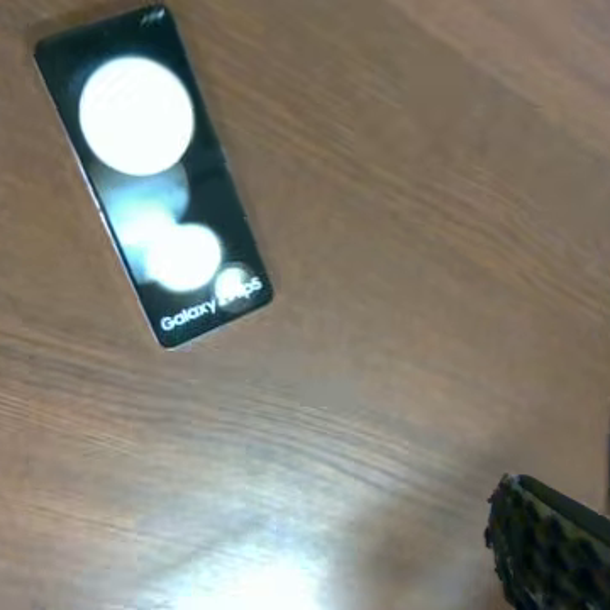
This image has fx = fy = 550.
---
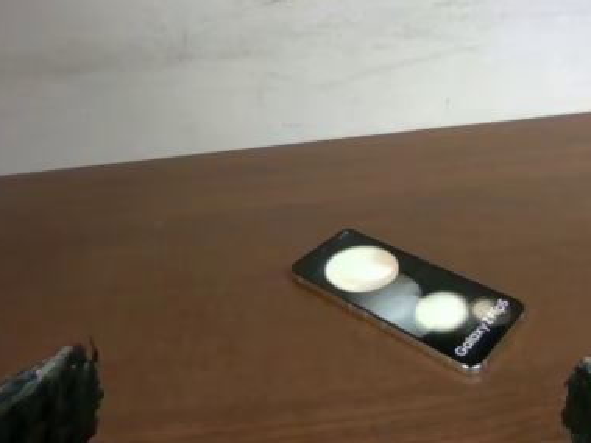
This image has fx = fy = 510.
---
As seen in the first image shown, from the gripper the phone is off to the left.
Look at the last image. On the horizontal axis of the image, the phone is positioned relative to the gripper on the right.
